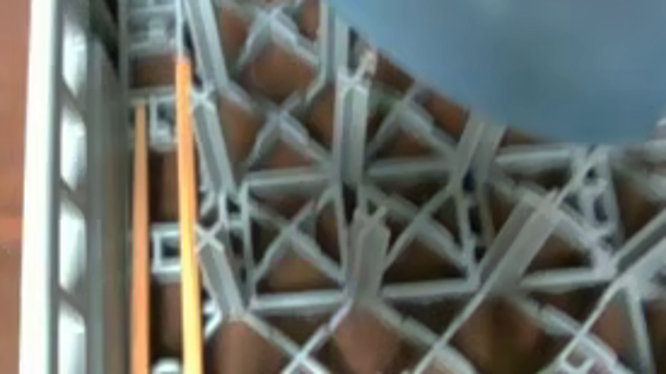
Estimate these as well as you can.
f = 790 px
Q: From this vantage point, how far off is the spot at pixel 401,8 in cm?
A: 23.9
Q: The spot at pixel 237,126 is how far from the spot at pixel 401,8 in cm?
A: 14.0
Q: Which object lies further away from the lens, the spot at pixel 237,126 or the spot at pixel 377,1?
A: spot at pixel 237,126
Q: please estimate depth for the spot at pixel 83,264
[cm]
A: 27.0
